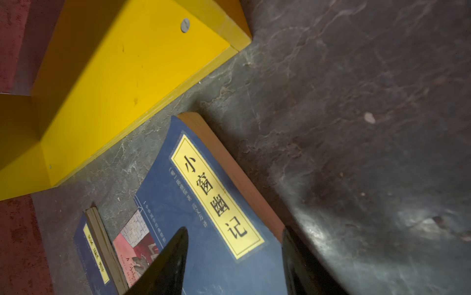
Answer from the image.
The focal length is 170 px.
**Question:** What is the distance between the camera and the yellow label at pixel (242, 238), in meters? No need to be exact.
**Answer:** 0.12 m

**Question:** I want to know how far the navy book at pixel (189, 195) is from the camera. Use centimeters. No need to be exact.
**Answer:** 14 cm

